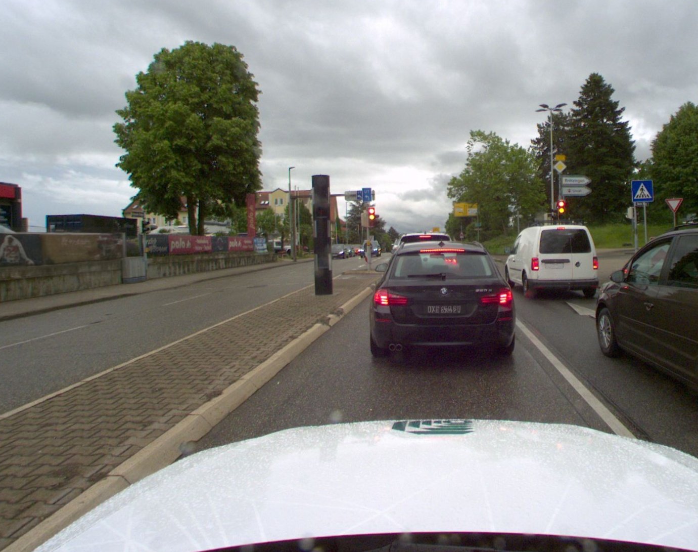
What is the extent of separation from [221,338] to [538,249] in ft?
24.5

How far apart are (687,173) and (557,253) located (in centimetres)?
4550

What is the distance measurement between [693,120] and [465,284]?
55.1 metres

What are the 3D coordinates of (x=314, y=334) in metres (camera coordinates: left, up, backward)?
(0.45, -0.86, -7.79)

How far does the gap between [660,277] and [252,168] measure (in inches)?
1470

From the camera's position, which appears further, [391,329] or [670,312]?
[391,329]

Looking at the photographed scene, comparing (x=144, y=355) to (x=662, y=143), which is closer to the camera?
(x=144, y=355)

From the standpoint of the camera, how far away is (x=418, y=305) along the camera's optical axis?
555 centimetres

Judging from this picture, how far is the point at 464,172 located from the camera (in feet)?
175

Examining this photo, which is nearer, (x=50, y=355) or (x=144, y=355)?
(x=144, y=355)

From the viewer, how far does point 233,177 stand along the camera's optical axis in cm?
3899

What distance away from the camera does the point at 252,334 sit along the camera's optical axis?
7602 millimetres

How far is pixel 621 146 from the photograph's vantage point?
54559mm

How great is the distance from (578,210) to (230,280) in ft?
160

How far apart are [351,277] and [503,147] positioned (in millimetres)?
42653

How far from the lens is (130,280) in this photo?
21983mm

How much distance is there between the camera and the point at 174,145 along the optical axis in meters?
36.8

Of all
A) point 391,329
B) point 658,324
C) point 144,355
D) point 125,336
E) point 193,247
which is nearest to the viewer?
point 658,324

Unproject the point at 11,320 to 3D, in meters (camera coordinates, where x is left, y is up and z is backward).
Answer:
(7.99, -0.97, -13.54)

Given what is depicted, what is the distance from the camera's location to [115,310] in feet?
45.1

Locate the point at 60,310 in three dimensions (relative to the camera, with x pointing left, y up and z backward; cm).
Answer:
(756, -84, -1476)

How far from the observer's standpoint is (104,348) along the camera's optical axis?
27.1ft

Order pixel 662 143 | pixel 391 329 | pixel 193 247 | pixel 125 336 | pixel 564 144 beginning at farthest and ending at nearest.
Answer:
1. pixel 564 144
2. pixel 662 143
3. pixel 193 247
4. pixel 125 336
5. pixel 391 329
